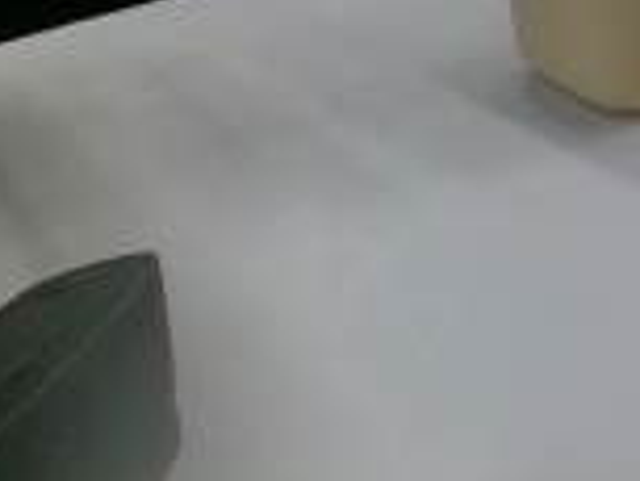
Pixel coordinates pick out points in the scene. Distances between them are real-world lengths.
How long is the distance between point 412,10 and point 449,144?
5.95 inches

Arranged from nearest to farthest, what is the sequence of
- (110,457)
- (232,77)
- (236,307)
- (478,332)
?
1. (110,457)
2. (478,332)
3. (236,307)
4. (232,77)

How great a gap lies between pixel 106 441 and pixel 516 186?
0.25 meters

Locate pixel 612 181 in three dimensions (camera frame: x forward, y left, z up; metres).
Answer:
(0.307, -0.103, 0.021)

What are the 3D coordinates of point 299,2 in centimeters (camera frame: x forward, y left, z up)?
(52.5, 0.9, 13.4)

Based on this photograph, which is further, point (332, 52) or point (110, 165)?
point (332, 52)

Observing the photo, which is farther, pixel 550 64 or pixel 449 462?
pixel 550 64

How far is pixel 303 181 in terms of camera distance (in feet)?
1.17

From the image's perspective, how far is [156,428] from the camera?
90 mm

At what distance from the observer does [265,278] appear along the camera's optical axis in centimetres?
30.8

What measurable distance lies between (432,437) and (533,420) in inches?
1.02

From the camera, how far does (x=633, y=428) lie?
0.22m

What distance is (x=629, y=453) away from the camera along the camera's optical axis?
21.0 cm

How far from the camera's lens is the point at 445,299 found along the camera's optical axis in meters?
0.28

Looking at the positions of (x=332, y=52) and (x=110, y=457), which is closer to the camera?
(x=110, y=457)

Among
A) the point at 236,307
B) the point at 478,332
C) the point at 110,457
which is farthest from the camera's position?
the point at 236,307

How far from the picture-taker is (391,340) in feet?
0.88

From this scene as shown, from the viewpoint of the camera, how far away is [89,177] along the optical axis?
15.58 inches

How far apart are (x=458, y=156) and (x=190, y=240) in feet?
0.33

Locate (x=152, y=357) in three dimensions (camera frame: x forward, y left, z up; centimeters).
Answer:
(8.9, 1.5, -1.1)

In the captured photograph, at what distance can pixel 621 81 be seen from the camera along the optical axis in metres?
0.33

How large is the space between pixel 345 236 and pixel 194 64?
19.2cm
